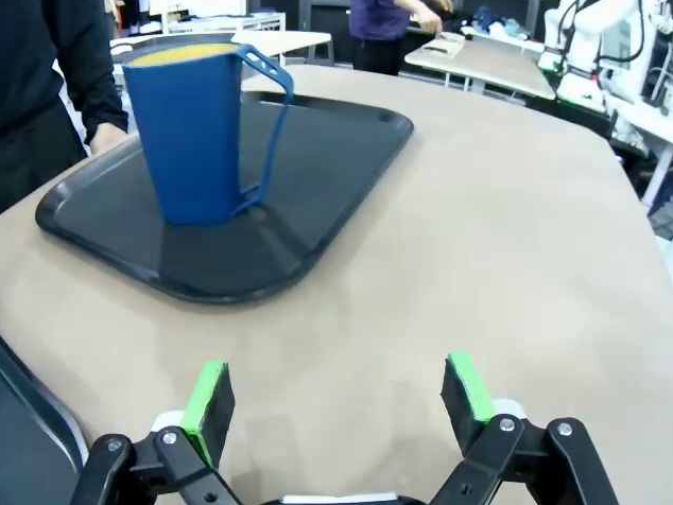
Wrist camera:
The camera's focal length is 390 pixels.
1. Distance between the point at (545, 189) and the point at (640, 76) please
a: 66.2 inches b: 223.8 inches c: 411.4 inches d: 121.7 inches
d
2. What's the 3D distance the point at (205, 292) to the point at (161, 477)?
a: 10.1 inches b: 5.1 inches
b
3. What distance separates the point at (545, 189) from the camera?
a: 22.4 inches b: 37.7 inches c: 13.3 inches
c
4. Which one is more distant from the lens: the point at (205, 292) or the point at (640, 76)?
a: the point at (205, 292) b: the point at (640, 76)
b
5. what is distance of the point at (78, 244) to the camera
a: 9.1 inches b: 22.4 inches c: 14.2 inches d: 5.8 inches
a
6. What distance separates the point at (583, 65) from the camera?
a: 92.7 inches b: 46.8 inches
b
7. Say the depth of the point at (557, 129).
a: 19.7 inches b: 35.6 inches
a
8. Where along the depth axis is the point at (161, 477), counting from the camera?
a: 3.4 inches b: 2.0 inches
a
